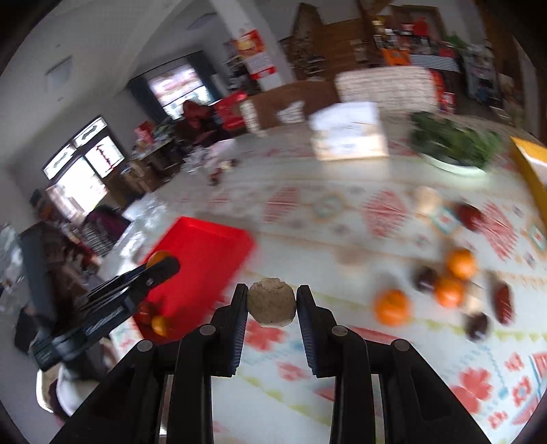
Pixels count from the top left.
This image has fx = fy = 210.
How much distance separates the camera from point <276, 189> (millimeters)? ~420 millimeters
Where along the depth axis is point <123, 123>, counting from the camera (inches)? ~151 inches
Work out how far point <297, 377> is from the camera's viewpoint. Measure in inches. ~7 inches
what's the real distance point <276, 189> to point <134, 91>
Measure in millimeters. ~6277 millimeters
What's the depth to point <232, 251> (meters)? ~0.29 meters
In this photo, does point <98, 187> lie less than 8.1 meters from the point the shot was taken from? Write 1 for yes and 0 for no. 1
